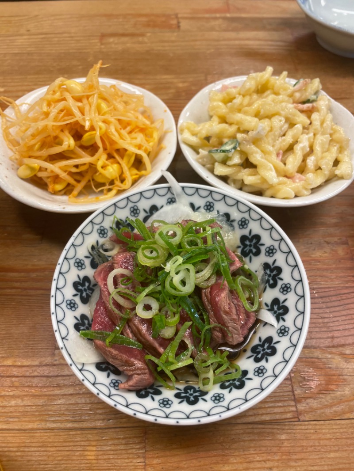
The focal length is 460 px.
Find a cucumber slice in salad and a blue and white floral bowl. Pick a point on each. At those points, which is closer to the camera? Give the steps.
Cucumber slice in salad: at (225, 150), depth ≈ 31.7 cm
Blue and white floral bowl: at (252, 359), depth ≈ 24.3 cm
Compare the depths: 24.3 < 31.7
Answer: blue and white floral bowl
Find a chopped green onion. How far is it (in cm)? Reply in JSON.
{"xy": [113, 340], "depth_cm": 23.8}
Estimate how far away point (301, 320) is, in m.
0.236
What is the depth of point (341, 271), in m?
0.309
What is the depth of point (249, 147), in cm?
31.9
